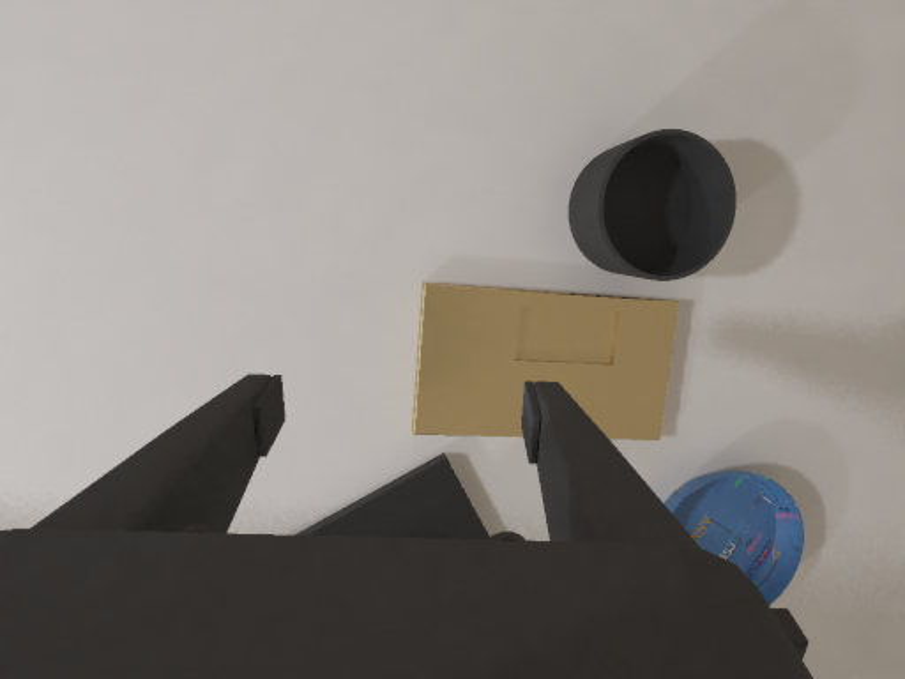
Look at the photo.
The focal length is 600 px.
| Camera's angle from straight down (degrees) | 13° |
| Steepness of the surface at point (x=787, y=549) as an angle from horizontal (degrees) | 72° |
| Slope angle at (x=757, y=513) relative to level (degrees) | 0° |
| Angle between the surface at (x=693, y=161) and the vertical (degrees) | 1° |
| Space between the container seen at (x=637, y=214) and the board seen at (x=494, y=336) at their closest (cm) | 1.0cm |
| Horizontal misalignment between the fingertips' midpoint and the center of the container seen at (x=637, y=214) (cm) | 12.5cm |
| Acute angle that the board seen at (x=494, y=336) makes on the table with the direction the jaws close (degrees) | 3° |
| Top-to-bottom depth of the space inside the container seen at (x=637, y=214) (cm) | 2.8cm |
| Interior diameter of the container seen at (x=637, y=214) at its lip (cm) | 5.5cm |
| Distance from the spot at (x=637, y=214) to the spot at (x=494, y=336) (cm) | 8.4cm |
